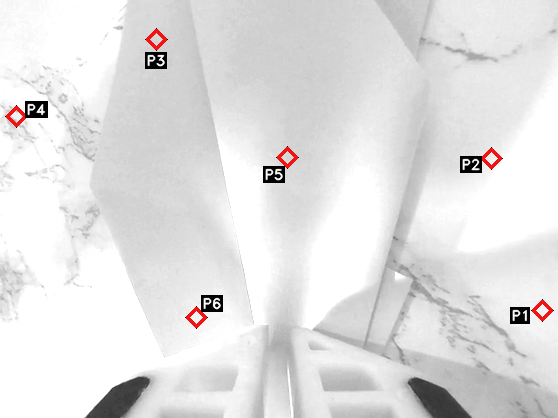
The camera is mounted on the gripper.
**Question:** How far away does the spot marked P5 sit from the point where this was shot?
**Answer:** 0.086 m

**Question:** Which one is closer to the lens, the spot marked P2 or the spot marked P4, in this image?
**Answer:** the spot marked P2

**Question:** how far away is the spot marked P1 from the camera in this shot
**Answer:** 0.068 m

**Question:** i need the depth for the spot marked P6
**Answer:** 0.107 m

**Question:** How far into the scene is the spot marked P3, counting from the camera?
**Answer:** 0.109 m

